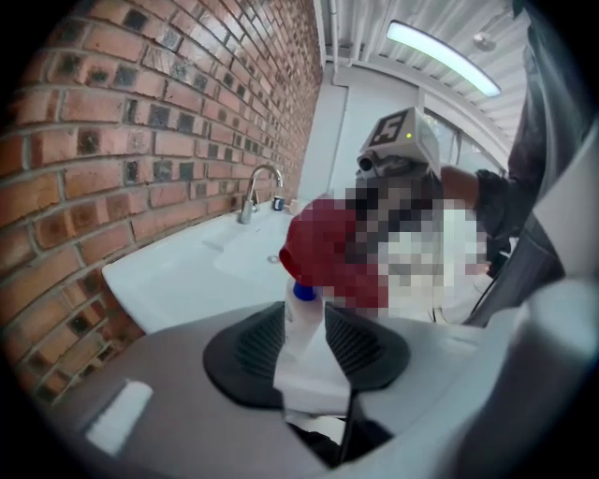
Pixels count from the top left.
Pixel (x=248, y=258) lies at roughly 40 centimeters from the camera.
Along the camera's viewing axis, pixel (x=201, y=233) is 39 centimeters out.
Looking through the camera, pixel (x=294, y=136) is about 106 centimeters away.
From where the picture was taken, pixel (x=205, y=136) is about 31 centimeters away.
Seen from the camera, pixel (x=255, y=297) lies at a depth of 28 centimeters.
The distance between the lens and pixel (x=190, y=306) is 21 centimeters.
